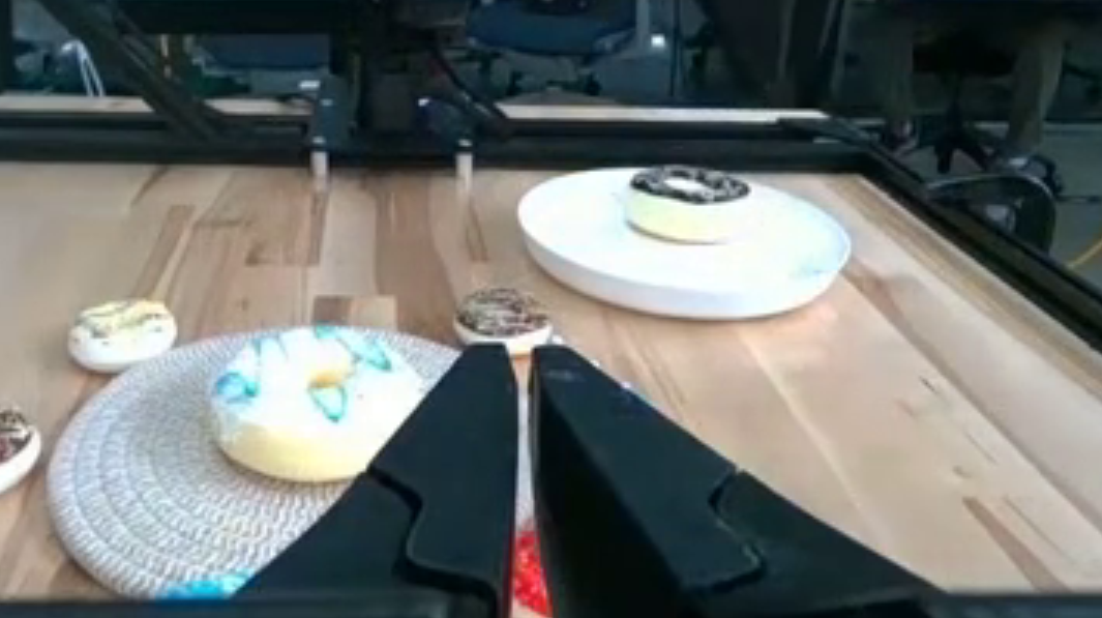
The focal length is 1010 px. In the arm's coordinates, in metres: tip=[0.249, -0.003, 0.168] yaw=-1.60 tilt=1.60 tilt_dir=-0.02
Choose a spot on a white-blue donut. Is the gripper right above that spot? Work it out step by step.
White-blue donut: pixel (308, 405)
Going straight down, the gripper lands: below the image
Error right in the image: about -0.057 m
Error up in the image: about 0.235 m
Image right, in the arm's axes = (cos(yaw), sin(yaw)) = (cos(-1.60), sin(-1.60)) = (-0.029, -1.000)
Image up, in the arm's axes = (-sin(yaw), cos(yaw)) = (1.000, -0.029)
Move = error right * image right + error up * image up = -0.057 * (-0.029, -1.000) + 0.235 * (1.000, -0.029) = (0.237, 0.050) m
New position = tip + move = (0.249, -0.003) + (0.237, 0.050) = (0.486, 0.047) m
Distance to move = sqrt(0.237^2 + 0.050^2) = 0.242 m
Lined up (within 0.02 m)? 0.242 >= 0.02, so no
